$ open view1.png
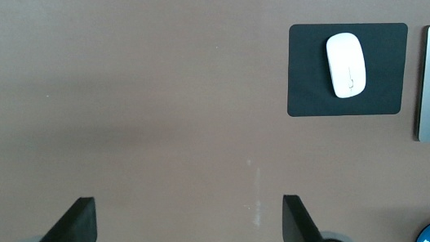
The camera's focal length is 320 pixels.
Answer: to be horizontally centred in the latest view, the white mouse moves left.
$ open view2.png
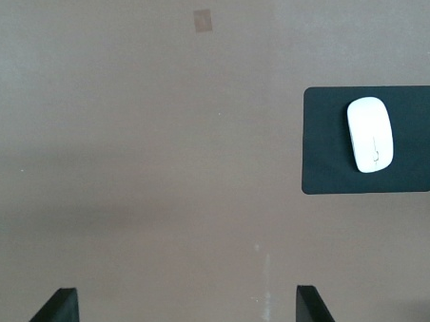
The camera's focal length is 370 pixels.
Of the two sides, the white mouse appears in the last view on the right.
